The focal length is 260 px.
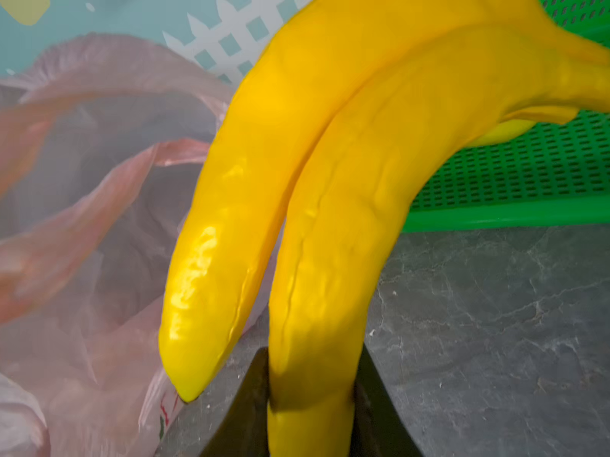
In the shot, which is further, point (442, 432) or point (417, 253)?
point (417, 253)

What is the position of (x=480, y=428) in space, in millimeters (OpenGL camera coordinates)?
(151, -160, -222)

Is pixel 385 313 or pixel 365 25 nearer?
pixel 365 25

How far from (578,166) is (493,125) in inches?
10.51

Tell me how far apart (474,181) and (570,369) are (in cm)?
17.3

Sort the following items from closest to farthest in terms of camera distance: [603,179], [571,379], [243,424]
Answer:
1. [243,424]
2. [571,379]
3. [603,179]

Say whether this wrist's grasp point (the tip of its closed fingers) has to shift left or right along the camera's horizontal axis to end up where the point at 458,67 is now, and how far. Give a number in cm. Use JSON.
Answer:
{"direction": "right", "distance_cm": 3.9}

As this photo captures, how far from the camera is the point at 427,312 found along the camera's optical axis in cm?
26.7

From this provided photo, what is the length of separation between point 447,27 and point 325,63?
37 millimetres

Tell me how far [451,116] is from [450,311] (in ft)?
0.802

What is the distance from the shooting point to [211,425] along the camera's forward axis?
333 mm

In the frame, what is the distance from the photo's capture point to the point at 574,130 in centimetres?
25.0

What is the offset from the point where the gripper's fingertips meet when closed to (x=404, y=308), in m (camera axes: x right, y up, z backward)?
(0.106, -0.032, -0.181)

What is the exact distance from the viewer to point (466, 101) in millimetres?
66

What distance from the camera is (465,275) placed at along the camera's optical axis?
26.2 cm

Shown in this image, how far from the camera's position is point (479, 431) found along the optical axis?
0.222 metres

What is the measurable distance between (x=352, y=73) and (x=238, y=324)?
0.075m

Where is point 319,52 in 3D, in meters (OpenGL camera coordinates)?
(0.004, 0.043, -0.066)

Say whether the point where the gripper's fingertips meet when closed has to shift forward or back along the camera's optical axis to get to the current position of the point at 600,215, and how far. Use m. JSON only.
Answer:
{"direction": "forward", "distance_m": 0.059}

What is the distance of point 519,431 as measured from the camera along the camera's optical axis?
21.1cm

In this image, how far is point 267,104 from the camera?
0.069 meters

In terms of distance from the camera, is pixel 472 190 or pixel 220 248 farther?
pixel 472 190

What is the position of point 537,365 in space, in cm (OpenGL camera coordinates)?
(19.8, -10.9, -21.8)

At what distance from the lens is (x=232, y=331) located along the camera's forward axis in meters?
0.079

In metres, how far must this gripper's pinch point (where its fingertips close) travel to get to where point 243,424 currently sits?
0.037

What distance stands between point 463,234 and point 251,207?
0.895 ft

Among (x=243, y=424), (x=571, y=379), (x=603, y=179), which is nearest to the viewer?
(x=243, y=424)
